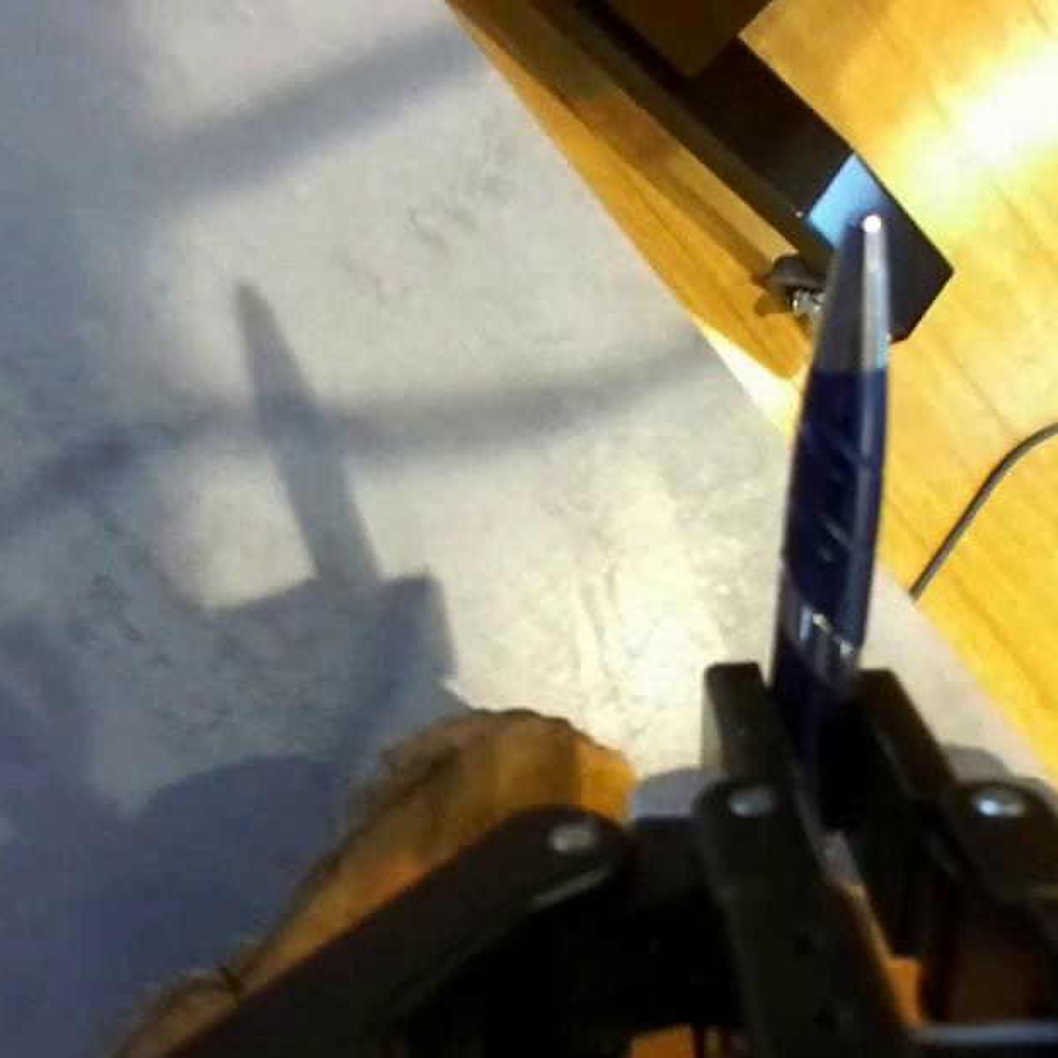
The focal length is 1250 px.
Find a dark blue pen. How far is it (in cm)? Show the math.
Position in the image: (837, 445)
Endpoints: (792, 472), (883, 481)
Apparent span = sqrt((883 - 792)^2 + (481 - 472)^2) = 91 px
Actual span ≈ 1.1 cm
Distance = focal length * actual span / apparent span = 1250 * 1.1 / 91 = 15.1 cm
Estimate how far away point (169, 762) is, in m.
0.252
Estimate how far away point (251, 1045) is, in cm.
9.3
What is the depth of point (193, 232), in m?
0.247
